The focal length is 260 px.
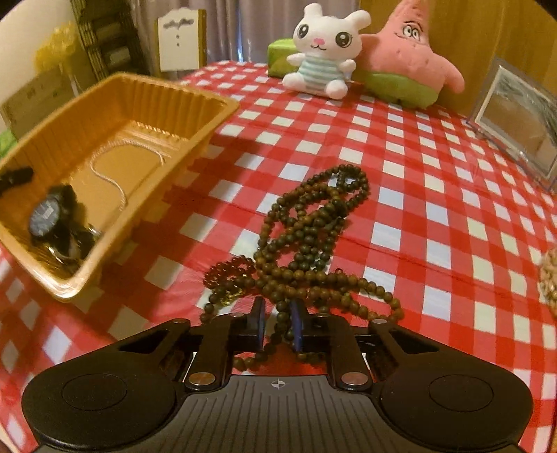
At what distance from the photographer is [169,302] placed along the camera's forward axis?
18.5 centimetres

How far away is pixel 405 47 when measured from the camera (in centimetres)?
31.5

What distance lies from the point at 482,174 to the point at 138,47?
2.389 m

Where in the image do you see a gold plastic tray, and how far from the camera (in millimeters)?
(209, 105), 278 millimeters

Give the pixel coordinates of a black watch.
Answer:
[47, 216]

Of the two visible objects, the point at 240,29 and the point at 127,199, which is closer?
the point at 127,199

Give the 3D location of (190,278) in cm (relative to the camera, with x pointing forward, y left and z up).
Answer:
(19.9, 7.0, -3.0)

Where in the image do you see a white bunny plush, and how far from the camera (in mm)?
(322,49), 342 mm

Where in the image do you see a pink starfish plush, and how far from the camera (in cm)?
(407, 59), 32.1 cm

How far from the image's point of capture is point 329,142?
31.9 centimetres

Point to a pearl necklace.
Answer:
(108, 179)

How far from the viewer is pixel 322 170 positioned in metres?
0.282

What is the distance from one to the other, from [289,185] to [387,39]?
1.163 feet

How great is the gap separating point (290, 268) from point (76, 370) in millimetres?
162

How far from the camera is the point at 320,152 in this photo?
304mm

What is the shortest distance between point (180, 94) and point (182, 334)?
1.016 feet

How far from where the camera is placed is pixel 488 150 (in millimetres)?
345

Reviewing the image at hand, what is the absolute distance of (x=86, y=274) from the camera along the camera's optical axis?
0.133m

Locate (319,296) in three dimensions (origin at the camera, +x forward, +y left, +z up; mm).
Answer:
(180, -29, -39)

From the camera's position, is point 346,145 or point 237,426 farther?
point 346,145

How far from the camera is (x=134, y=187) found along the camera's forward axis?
0.829 feet

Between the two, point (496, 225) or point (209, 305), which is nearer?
point (209, 305)
